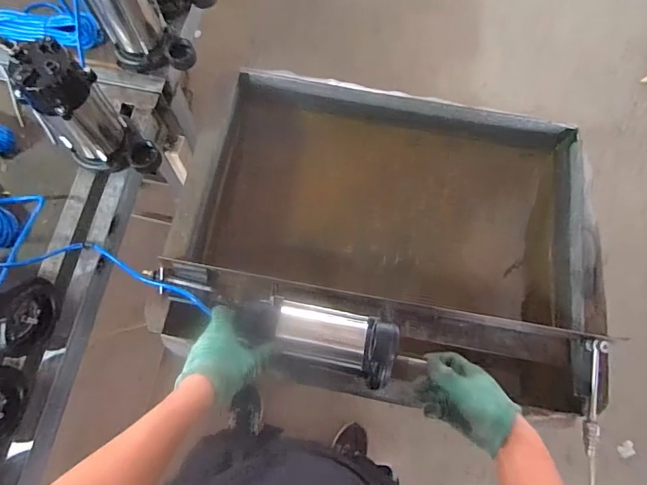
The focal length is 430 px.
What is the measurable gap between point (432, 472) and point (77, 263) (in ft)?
4.11

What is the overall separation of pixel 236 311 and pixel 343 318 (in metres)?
0.16

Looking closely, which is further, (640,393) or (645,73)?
(645,73)

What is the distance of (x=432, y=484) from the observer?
4.605 ft

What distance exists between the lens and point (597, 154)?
186.0cm

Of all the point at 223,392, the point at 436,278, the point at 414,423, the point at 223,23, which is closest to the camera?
the point at 223,392

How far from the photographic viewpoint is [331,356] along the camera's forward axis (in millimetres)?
625

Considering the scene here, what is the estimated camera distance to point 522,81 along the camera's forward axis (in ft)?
6.11

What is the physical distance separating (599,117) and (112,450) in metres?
2.16

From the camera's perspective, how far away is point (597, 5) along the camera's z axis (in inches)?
78.70

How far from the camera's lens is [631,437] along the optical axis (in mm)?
1656

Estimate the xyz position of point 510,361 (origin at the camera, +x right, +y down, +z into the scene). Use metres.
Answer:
(0.391, 0.250, 0.926)

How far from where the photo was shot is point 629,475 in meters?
1.53

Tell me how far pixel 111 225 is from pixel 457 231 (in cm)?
74.3

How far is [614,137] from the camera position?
1857mm

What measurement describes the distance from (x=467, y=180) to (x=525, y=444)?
0.63 metres

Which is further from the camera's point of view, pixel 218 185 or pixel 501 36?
pixel 501 36

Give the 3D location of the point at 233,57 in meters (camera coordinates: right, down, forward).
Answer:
(-0.413, -0.851, 1.961)

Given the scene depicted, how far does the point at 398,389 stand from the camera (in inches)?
25.56

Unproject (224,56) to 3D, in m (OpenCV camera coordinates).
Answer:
(-0.453, -0.853, 1.956)

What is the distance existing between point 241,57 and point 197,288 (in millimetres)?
1547

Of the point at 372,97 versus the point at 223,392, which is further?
the point at 372,97

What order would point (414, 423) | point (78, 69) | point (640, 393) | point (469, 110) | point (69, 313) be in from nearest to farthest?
point (78, 69), point (69, 313), point (469, 110), point (414, 423), point (640, 393)
